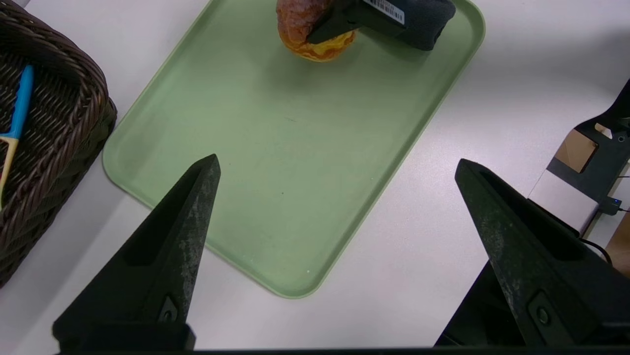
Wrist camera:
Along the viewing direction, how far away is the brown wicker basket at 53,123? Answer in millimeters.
330 millimeters
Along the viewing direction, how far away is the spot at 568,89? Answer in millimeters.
360 millimeters
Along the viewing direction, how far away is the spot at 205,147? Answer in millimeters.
345 millimeters
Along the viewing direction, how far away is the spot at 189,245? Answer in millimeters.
91 millimeters
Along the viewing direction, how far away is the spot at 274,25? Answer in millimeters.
354 millimeters
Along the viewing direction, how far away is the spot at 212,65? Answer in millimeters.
350 millimeters
